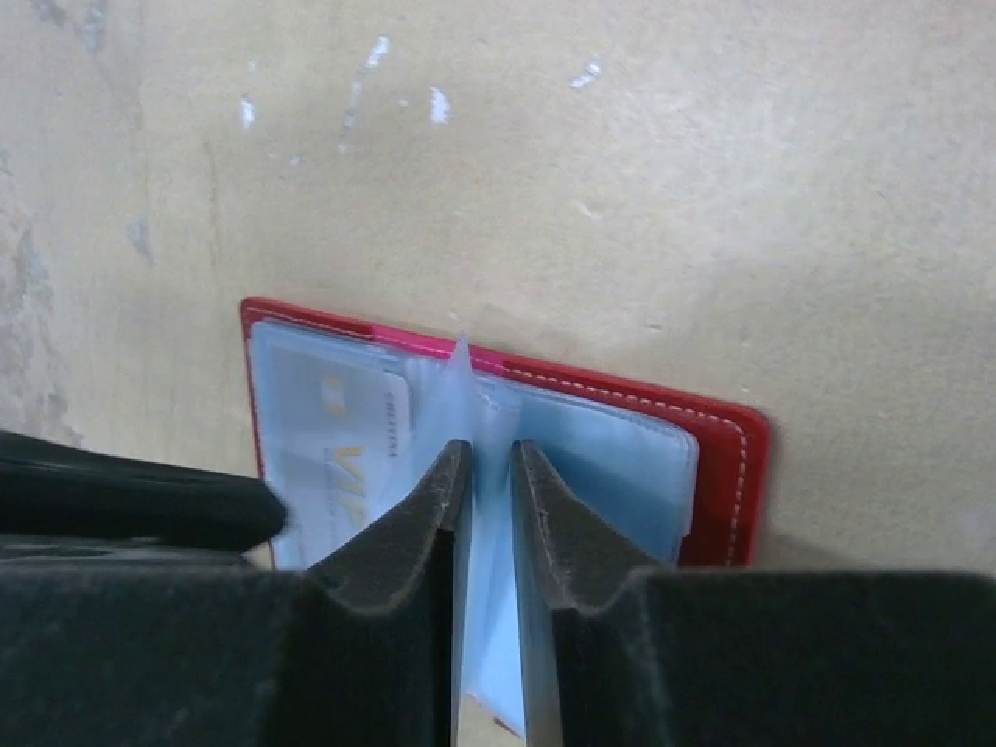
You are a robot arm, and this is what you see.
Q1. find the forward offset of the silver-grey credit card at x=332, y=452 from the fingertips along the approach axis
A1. Estimated 2.3 centimetres.

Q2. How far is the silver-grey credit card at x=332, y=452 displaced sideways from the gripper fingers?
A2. It comes to 4.5 centimetres left.

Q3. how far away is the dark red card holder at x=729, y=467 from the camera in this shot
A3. Somewhere near 12.7 centimetres.

